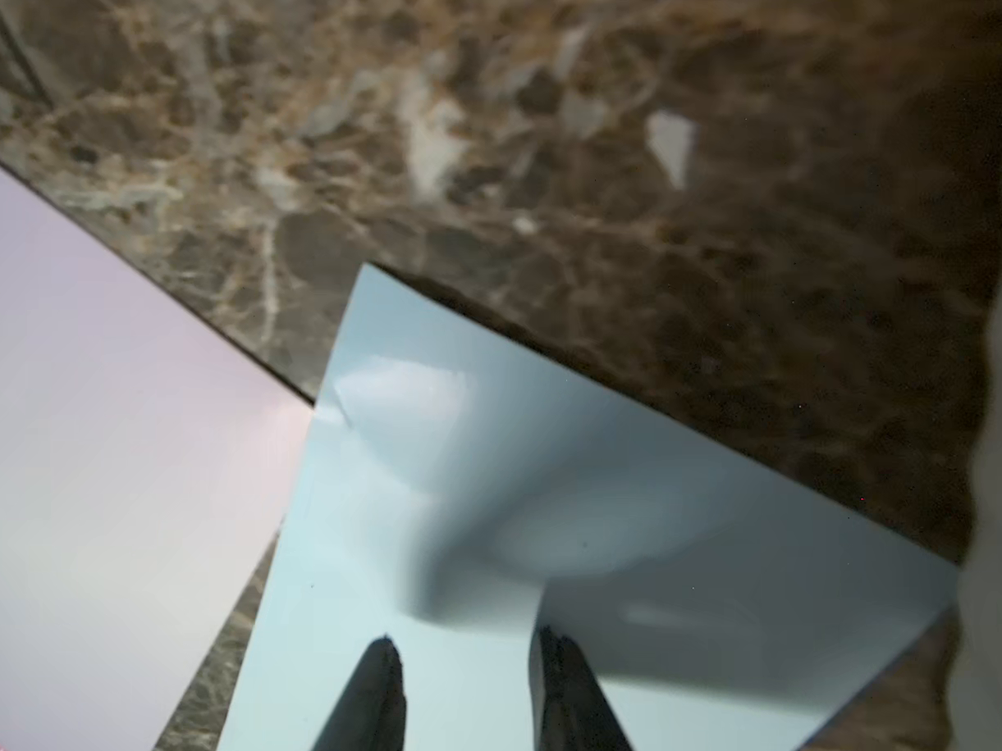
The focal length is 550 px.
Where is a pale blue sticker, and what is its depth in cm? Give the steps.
Pixel: (580, 487)
Endpoints: (280, 541), (846, 705)
Size in pixels = sqrt((846 - 280)^2 + (705 - 541)^2) = 589 px
Real size ≈ 9.9 cm
Distance = focal length * real size / size in pixels = 550 * 9.9 / 589 = 9.2 cm
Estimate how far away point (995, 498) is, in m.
0.070
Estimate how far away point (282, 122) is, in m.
0.079
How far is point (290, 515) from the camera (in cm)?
10.4
